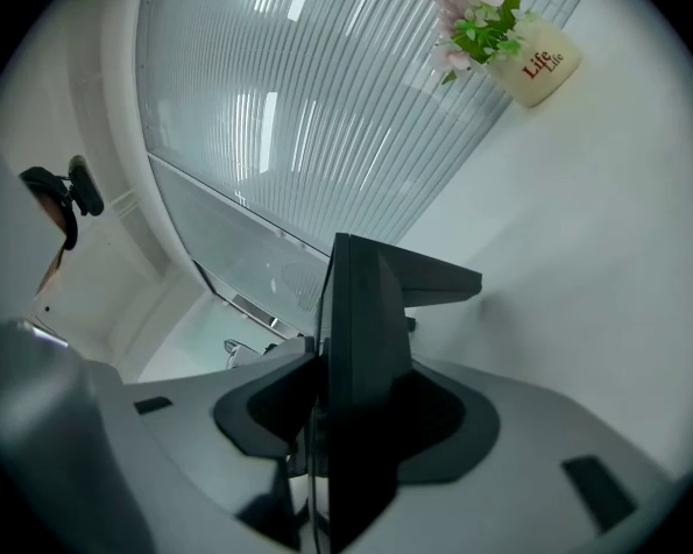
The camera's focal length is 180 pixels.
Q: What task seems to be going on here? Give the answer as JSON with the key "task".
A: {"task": "handling a dark, angular object with the gripper"}
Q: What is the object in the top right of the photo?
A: a potted plant with flowers
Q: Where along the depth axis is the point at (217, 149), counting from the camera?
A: About 47.2 centimetres.
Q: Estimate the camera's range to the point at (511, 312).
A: About 8.8 centimetres.
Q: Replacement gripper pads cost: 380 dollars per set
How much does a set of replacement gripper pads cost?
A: 380 dollars
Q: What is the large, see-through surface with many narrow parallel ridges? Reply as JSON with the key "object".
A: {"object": "ribbed glass panel"}
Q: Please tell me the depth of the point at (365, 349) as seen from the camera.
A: About 8.0 centimetres.
